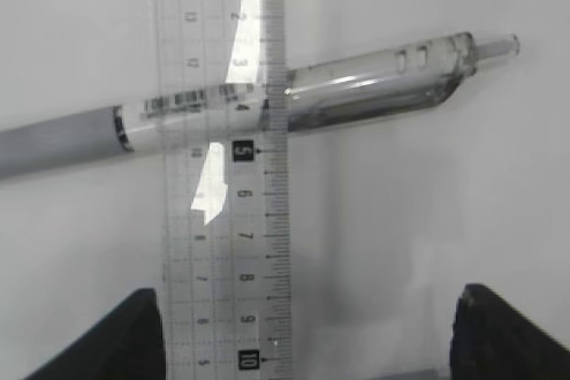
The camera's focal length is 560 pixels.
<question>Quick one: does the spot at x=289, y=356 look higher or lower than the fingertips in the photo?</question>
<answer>lower</answer>
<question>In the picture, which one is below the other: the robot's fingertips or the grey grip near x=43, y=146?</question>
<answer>the robot's fingertips</answer>
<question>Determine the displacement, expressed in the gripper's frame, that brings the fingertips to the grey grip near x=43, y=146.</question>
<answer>left: 5.9 centimetres, up: 2.7 centimetres and forward: 2.4 centimetres</answer>
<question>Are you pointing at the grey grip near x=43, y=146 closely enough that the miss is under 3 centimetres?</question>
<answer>no</answer>
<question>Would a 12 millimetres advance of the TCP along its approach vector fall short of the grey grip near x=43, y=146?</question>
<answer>yes</answer>
